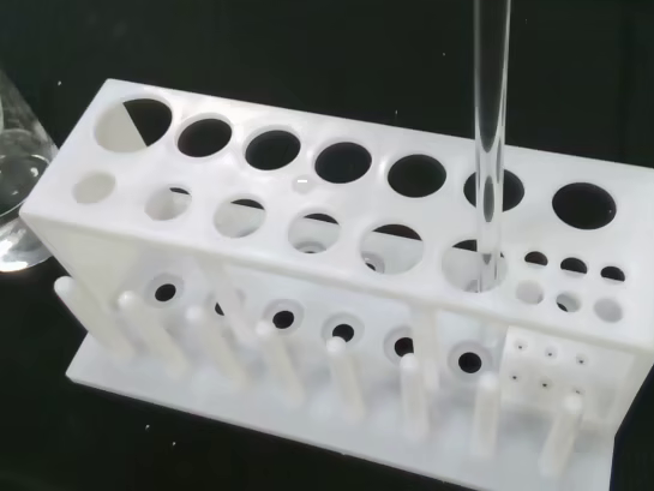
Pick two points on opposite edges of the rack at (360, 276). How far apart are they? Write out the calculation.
Physical size: about 13.2 cm
Edge pixels: (313, 443), (366, 123)
Apparent size = sqrt((366 - 313)^2 + (443 - 123)^2) = 324 px
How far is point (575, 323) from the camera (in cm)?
23.0
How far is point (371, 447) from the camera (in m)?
0.298
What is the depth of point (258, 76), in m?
0.430
